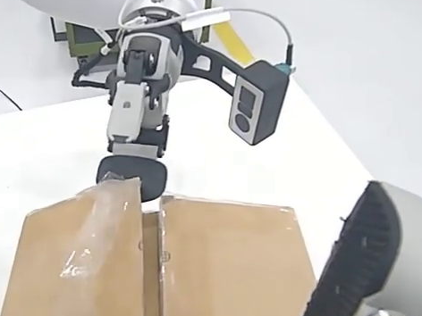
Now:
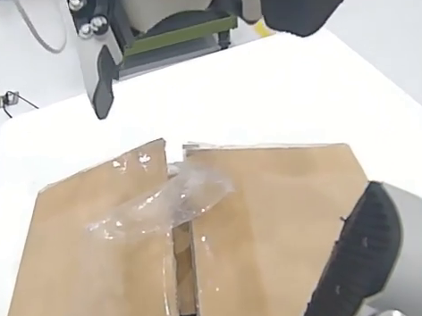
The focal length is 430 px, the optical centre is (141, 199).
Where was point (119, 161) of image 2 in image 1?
[99, 196]
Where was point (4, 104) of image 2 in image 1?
out of view
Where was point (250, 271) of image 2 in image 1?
[205, 311]
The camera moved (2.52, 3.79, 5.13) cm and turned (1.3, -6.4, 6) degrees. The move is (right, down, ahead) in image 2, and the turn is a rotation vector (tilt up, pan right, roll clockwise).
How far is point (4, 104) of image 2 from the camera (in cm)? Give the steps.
In image 1: out of view, so can't triangulate
Depth ≈ 206.9 cm
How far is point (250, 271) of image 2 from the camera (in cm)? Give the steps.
In image 1: (205, 311)
Lens distortion: small
Without the rotation = (205, 311) rotated by (-1.3, 6.4, -6) degrees = (268, 314)
Parallax in y = 314 − 271 = 43 px
Pixels from centre = 314 − 199 = 115 px
Depth = (focal length × move down − pixels from centre × move ahead) ÷ parallax = (430 × 3.79 − 115 × 5.13) ÷ 43 = (1629.7 − 589.95) ÷ 43 = 1039.75 ÷ 43 = 24.2 cm
